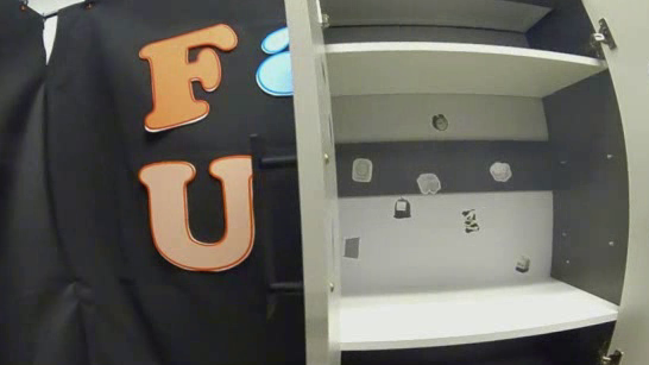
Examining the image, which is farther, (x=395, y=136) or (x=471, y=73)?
(x=395, y=136)

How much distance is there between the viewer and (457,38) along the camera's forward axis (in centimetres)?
80.6

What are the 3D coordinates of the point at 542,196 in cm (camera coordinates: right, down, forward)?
(51.5, 2.1, 79.0)

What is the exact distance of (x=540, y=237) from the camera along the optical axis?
2.577 feet

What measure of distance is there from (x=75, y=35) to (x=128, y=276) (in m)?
0.940

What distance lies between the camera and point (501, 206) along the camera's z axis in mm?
793

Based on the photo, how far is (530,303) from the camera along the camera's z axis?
56.5 cm

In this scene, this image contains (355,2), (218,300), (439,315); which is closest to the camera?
(439,315)

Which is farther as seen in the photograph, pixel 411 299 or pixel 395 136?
pixel 395 136

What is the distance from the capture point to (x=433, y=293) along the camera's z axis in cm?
69.9

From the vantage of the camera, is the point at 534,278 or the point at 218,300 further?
the point at 218,300

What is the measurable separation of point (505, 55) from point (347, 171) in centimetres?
42.1

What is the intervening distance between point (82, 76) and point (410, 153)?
997mm

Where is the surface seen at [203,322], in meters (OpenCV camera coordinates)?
(-0.326, 0.438, 0.941)

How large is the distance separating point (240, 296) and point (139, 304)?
12.35 inches

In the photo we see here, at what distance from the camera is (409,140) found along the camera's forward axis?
2.639 feet

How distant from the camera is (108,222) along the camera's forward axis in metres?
0.951

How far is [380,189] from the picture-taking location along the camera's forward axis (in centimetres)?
80.0

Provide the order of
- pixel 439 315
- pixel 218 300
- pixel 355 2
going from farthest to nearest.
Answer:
pixel 218 300, pixel 355 2, pixel 439 315

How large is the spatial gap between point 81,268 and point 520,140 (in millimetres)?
1202

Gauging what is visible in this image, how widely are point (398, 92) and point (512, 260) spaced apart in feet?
1.623

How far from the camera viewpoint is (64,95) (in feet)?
3.116

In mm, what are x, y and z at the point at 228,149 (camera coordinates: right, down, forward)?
(-245, -101, 958)
